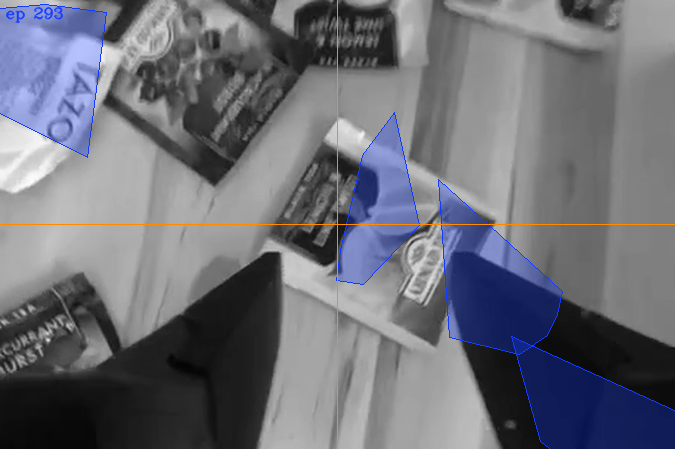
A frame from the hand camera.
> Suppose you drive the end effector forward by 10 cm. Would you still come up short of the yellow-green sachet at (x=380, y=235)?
No
